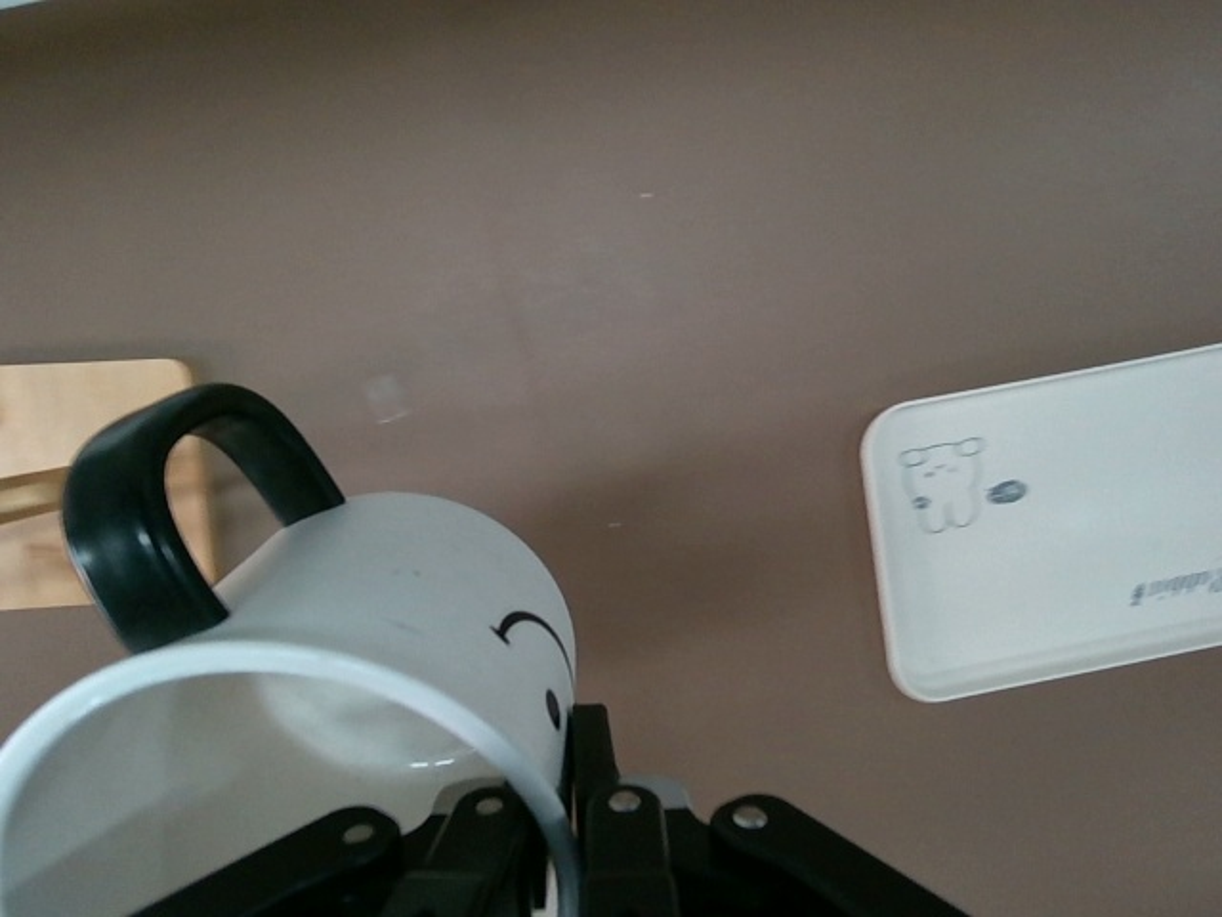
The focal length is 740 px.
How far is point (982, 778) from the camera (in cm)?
55.1
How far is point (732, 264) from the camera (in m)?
0.495
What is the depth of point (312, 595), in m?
0.119
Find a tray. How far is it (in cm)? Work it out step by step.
Location: (1045, 511)
Endpoints: (1031, 381), (1085, 670)
Size in the image = √((1085 - 1031)² + (670 - 381)²) = 294 px
Actual size ≈ 21.9 cm
Distance from the camera = focal length × actual size / size in the image = 740 × 21.9 / 294 = 55.1 cm
